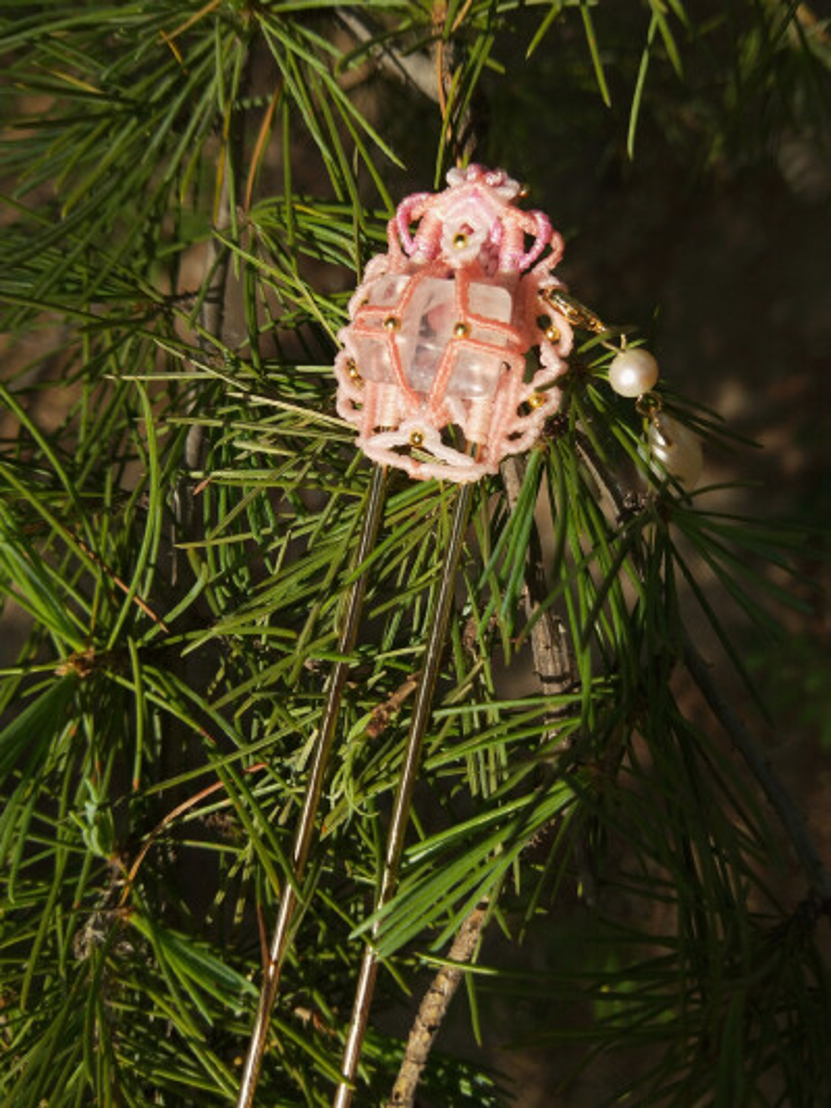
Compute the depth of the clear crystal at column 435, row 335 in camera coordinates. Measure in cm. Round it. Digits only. 22
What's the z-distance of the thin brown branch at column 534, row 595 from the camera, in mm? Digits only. 241
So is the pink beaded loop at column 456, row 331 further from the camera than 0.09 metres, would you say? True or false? True.
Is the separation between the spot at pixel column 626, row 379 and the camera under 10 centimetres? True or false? False.
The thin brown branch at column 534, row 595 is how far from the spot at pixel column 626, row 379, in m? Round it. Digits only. 0.04
